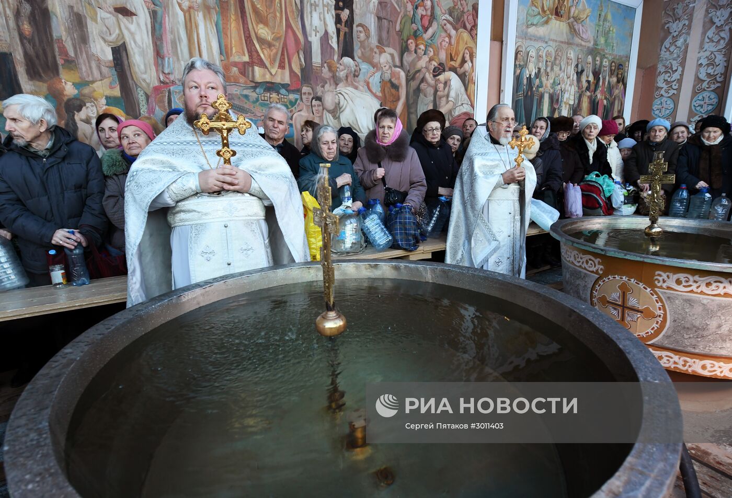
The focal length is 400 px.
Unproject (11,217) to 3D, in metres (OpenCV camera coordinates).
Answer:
(-2.37, -0.21, 2.65)

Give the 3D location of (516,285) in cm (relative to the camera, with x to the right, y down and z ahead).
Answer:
(50, 12, 132)

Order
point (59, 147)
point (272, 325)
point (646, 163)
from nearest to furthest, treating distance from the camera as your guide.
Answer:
point (272, 325) < point (59, 147) < point (646, 163)

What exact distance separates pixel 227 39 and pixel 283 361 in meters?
5.09

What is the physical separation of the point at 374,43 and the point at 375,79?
0.54 meters

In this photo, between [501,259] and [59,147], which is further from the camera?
[501,259]

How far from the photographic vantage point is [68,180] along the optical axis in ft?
9.27

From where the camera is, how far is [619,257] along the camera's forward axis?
2.29 meters

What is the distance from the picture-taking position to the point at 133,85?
4.39m

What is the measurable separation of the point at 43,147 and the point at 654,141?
750 centimetres

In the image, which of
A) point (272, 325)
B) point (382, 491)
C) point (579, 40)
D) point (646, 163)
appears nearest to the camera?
point (382, 491)

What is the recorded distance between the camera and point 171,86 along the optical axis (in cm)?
461

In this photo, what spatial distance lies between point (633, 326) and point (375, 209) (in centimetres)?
224

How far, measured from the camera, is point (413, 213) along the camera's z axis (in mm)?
3848

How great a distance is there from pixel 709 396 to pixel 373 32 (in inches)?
238

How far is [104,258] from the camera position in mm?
3041

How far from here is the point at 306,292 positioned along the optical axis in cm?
158

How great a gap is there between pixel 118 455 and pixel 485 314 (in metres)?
1.06

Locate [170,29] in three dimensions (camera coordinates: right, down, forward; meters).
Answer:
(-2.26, -2.54, 4.58)

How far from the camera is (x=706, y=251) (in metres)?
2.48

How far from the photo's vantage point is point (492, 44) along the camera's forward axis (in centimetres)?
770

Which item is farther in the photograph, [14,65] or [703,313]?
[14,65]

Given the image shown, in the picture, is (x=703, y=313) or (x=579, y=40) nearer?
(x=703, y=313)
